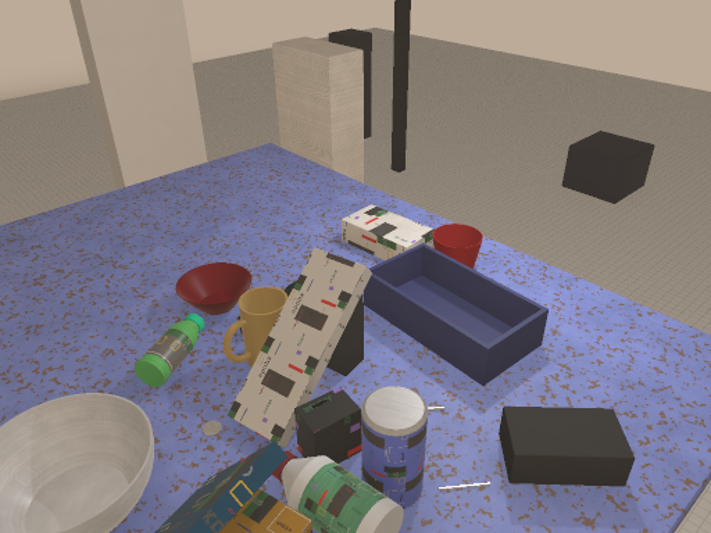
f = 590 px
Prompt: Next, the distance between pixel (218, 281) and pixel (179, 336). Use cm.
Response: around 17.1 centimeters

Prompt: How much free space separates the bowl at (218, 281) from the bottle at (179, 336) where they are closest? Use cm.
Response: around 1.7 centimeters

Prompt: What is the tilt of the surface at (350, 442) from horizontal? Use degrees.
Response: around 90 deg

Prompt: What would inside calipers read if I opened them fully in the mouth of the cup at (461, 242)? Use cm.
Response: around 8.1 centimeters

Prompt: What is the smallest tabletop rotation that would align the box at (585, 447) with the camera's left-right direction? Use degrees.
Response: around 2 deg

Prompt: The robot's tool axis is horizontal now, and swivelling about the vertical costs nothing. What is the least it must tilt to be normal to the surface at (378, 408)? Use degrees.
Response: around 90 deg

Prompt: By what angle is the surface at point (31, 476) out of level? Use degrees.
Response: around 49 deg

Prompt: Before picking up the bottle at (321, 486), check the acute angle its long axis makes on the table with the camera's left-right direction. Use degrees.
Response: around 39 deg

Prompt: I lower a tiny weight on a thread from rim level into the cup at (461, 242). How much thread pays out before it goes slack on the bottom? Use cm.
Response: around 5.3 centimeters

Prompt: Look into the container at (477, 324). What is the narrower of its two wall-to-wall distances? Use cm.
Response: around 11.6 centimeters

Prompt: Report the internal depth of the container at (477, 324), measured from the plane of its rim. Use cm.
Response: around 5.7 centimeters

